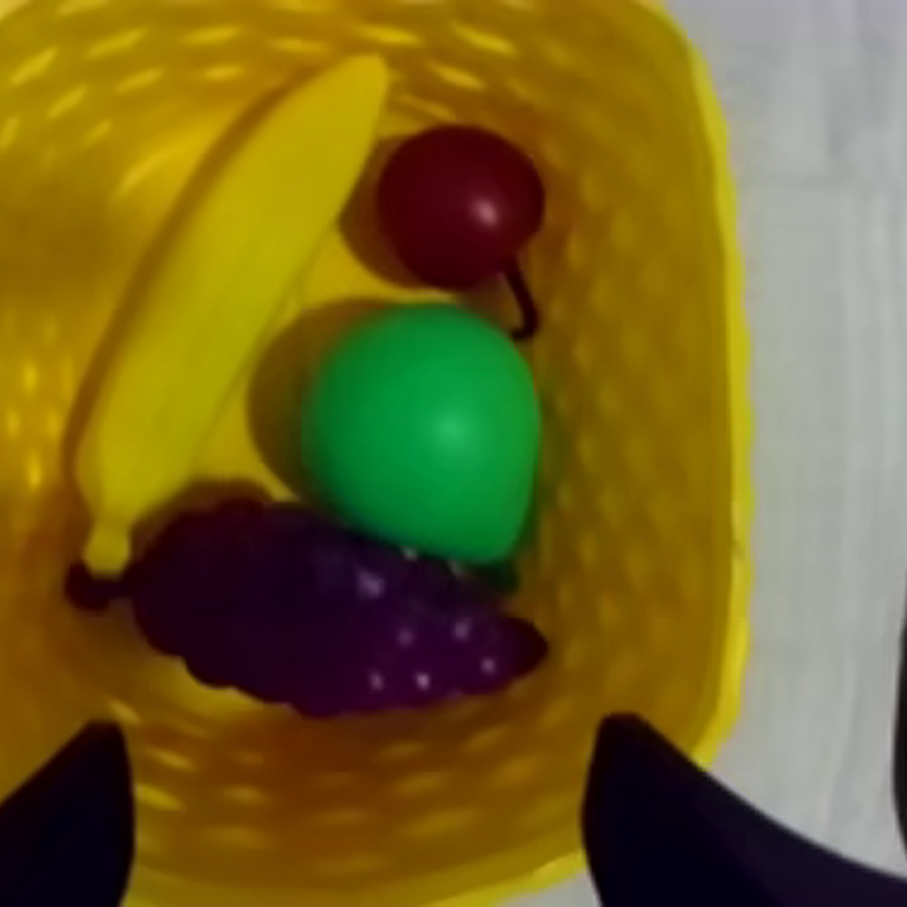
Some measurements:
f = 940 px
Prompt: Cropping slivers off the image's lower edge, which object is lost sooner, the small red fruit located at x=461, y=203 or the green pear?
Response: the green pear

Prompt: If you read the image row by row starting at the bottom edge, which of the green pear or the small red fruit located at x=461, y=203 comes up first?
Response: the green pear

